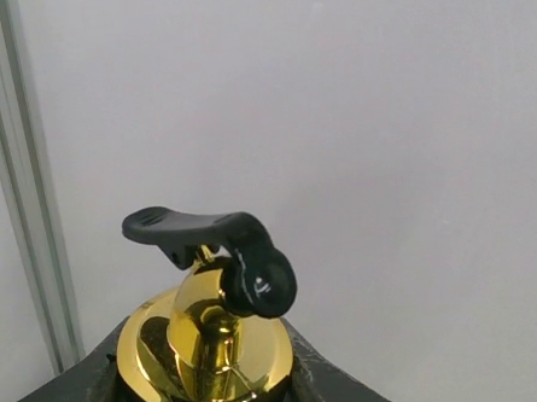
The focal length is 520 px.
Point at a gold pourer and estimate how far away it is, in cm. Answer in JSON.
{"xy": [205, 349], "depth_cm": 10.4}
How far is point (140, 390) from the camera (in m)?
0.10
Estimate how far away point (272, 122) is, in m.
0.33
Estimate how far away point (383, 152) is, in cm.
31.4
